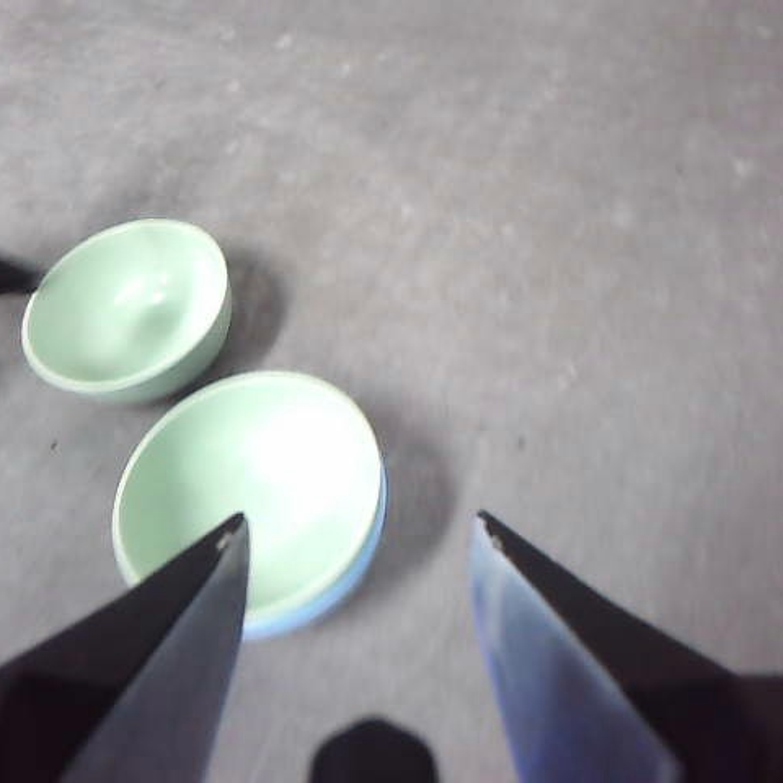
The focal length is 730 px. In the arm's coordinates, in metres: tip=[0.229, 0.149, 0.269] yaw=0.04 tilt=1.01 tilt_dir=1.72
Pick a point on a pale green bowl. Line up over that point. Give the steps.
Pale green bowl: pixel (126, 318)
Going straight down, the gripper lands at: (446, 774)
Offset right in the image ≈ -0.208 m
Offset up in the image ≈ 0.288 m
Image right, in the arm's axes = (cos(yaw), sin(yaw)) = (cos(0.04), sin(0.04)) = (0.999, 0.040)
Image up, in the arm's axes = (-sin(yaw), cos(yaw)) = (-0.040, 0.999)
Move = offset right × image right + offset up × image up = -0.208 × (0.999, 0.040) + 0.288 × (-0.040, 0.999) = (-0.219, 0.279) m
Goal = tip + move = (0.229, 0.149) + (-0.219, 0.279) = (0.010, 0.428) m
Length of the move = √((-0.219)² + 0.279²) = 0.355 m
Already lined up (within 0.02 m)? 0.355 ≥ 0.02, so no
